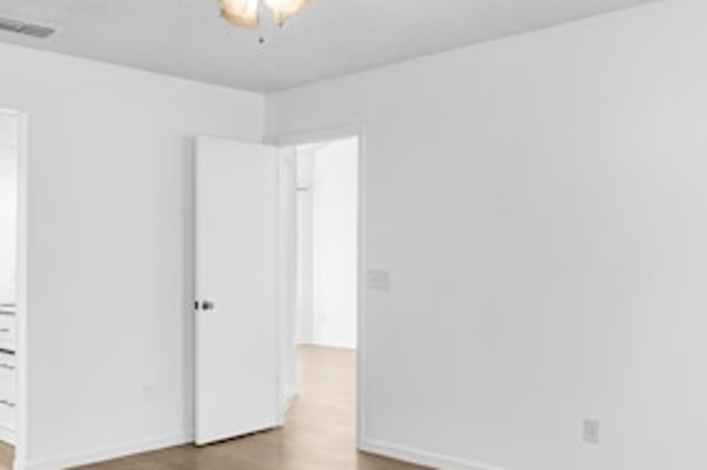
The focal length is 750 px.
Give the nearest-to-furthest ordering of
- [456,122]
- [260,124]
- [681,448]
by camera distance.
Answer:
[681,448], [456,122], [260,124]

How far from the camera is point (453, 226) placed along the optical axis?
4795 millimetres

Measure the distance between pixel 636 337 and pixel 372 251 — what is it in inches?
67.4

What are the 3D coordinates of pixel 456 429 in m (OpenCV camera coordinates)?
(0.60, 1.19, 4.73)

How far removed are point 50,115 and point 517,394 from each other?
323 cm

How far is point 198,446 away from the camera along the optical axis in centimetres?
503

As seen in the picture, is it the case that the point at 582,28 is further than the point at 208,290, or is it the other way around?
the point at 208,290

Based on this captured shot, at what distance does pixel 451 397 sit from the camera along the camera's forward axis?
475cm

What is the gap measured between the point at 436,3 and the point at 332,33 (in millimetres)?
652

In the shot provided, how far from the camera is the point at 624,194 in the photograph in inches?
165

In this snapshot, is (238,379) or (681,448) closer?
(681,448)

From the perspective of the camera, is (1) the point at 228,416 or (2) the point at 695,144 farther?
(1) the point at 228,416

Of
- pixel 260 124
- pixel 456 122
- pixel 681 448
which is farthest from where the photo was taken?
pixel 260 124

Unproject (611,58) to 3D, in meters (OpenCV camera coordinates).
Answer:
(1.29, -0.91, 4.24)

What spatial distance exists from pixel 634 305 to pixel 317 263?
724 centimetres

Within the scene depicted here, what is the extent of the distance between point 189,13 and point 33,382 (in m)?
2.32

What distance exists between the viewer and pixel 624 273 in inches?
165

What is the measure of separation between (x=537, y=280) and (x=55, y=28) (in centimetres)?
302

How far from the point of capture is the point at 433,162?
4.89 meters

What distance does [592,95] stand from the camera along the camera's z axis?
169 inches

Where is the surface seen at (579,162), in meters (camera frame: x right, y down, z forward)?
(1.17, -0.38, 4.34)

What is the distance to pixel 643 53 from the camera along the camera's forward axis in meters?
4.14

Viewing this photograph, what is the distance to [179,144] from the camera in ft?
17.0
